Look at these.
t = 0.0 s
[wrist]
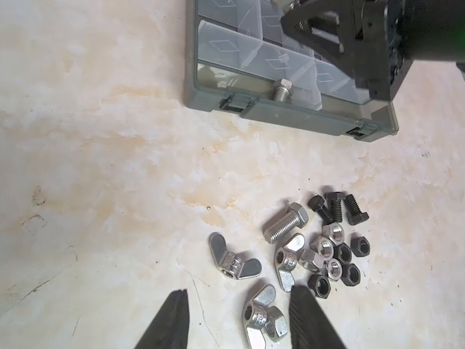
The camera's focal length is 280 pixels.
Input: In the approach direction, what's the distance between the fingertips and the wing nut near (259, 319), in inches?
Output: 4.0
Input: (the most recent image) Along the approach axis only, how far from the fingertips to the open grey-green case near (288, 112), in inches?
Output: 9.4
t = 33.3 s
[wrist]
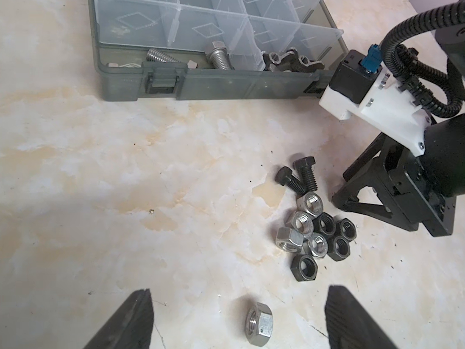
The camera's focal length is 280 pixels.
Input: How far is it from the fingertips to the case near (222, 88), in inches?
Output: 8.6
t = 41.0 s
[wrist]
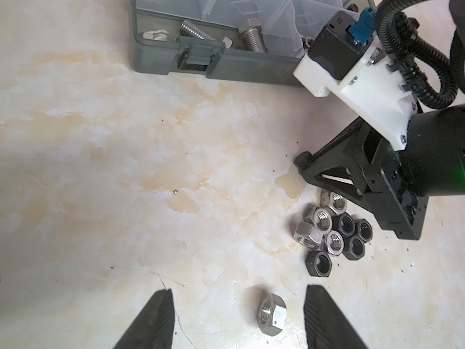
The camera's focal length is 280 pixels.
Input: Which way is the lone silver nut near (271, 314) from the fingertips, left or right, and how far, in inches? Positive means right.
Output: +1.1
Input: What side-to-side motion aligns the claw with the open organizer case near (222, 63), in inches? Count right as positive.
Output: -0.4
